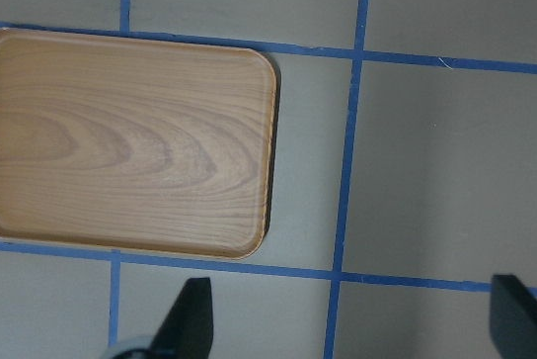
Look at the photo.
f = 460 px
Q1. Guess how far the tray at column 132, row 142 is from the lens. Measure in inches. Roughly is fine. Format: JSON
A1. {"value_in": 19}

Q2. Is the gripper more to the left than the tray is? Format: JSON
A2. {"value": false}

